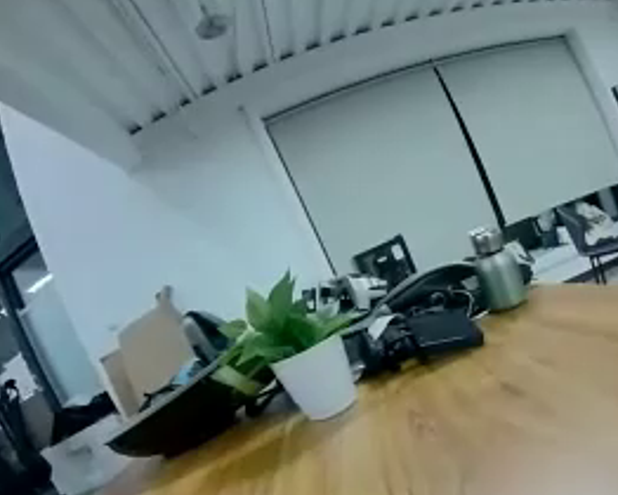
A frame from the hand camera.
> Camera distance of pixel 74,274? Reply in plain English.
3.31 metres from the camera.
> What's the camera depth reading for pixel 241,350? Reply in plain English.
0.47 metres or so.
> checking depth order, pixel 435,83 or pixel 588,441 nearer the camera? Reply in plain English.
Pixel 588,441 is in front.
